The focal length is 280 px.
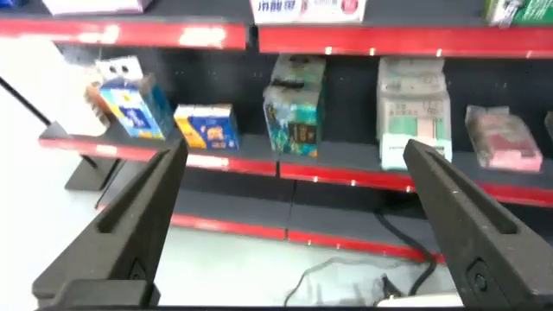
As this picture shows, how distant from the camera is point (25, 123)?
1986mm

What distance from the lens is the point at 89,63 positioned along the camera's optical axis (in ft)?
2.836

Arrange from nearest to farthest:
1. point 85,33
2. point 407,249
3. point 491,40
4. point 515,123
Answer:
point 491,40, point 85,33, point 515,123, point 407,249

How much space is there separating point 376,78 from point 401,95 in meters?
0.121

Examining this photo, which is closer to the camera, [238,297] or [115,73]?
[115,73]

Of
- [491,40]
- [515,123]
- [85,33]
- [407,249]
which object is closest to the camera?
[491,40]

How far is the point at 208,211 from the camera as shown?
119.1 cm

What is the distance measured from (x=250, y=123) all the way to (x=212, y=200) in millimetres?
457

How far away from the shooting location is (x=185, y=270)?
119.3 cm

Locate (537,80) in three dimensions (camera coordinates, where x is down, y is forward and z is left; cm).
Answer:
(-23.0, 78.2, -73.4)

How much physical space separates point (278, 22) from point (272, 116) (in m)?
0.260

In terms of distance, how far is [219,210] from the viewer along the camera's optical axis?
1183mm

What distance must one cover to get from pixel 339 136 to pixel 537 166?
49.3 cm

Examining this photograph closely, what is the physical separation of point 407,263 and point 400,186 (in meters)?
0.509

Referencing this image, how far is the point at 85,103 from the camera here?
2.943 feet

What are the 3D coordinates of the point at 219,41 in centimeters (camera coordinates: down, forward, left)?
(-22.4, 52.0, 10.5)

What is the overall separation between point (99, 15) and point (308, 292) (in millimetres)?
1076

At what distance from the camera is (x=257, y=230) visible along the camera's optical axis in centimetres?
112.7

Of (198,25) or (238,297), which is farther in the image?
(238,297)

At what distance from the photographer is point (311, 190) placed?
3.867ft

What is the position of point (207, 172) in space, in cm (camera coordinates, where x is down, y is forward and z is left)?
(4.6, 131.4, 31.5)

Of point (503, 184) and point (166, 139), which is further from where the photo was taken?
point (166, 139)

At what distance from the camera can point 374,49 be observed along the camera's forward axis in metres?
0.468
